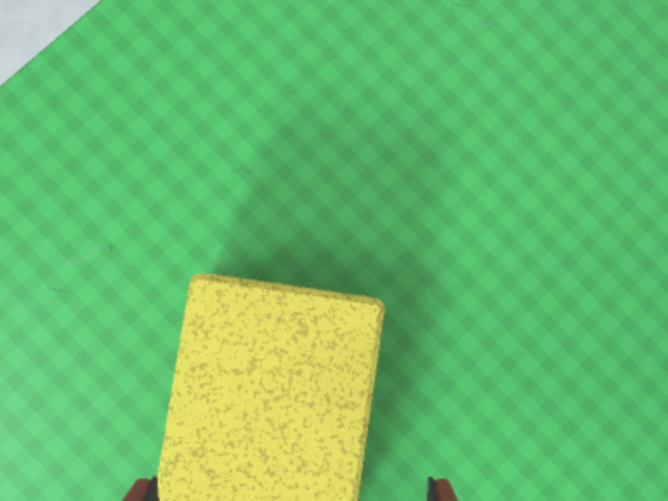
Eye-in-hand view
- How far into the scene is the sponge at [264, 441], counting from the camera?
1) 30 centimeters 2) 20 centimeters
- 2)
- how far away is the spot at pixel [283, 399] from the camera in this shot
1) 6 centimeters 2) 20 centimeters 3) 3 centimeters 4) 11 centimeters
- 2)
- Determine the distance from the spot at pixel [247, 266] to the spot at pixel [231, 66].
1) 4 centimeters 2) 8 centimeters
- 2)
